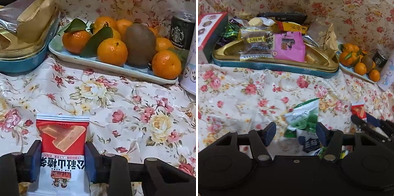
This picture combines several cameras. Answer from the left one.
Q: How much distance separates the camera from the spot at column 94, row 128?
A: 18.4 centimeters
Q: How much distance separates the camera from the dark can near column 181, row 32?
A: 27.1 centimeters
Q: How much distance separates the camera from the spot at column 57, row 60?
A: 24.6 centimeters
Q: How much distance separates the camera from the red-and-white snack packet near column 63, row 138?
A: 14.2 centimeters
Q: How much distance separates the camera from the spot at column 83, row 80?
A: 23.1 centimeters
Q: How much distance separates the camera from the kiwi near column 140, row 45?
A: 25.2 centimeters
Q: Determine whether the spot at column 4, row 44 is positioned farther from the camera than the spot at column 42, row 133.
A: yes
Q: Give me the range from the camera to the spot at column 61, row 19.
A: 33.2 centimeters
